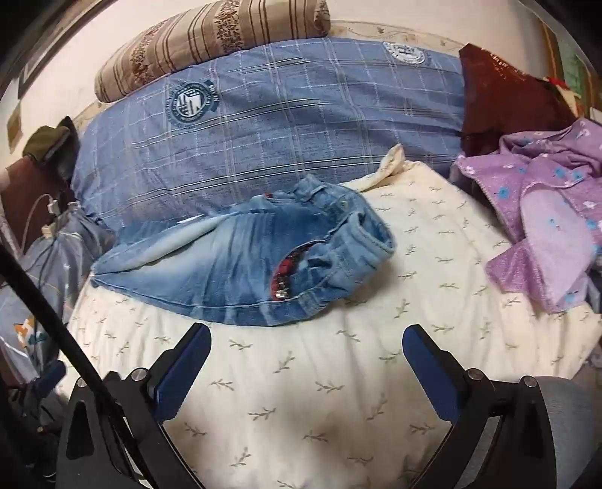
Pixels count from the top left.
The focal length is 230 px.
From this vantage point, how far off is the spot at pixel (149, 295)? (Unit: centimeters) Number only.
27.5
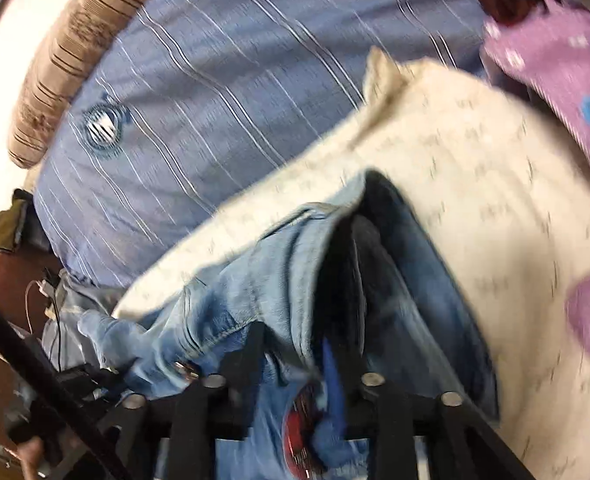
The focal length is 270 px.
From this vantage point, how far off is the spot at pixel (383, 72)? (Unit: centimeters) Number only.
25.8
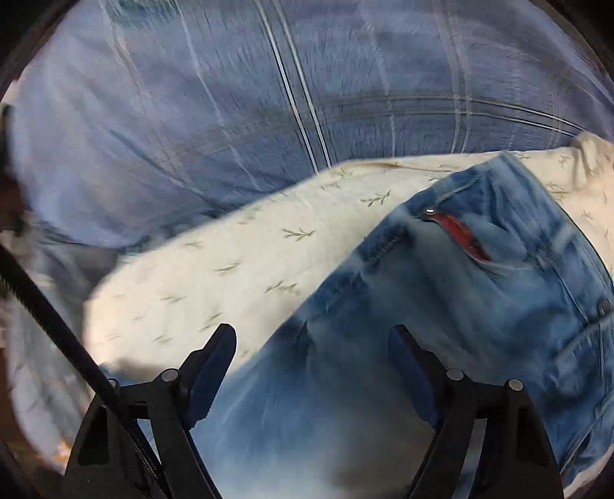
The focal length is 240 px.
From this vantage point, how far off is the spot at pixel (127, 239)? (Unit: centimeters) Number only.
24.9
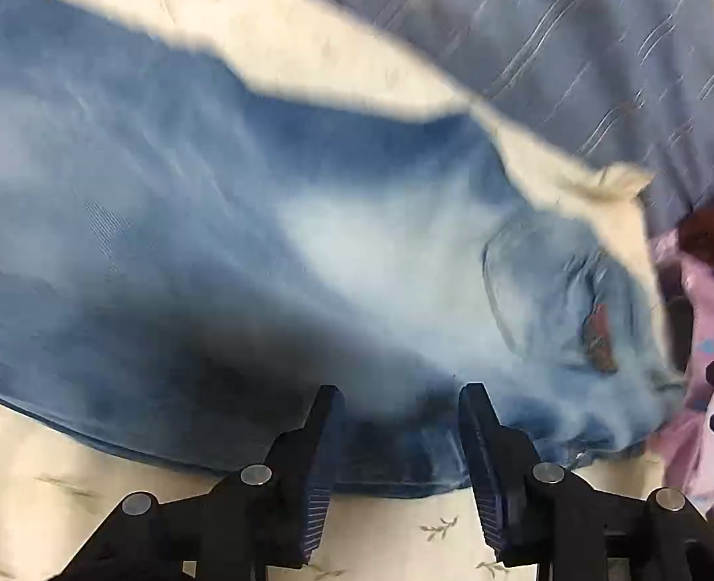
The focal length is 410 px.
From this vantage point, how far off is the spot at pixel (551, 5)? (Unit: centimeters) Number only.
38.0
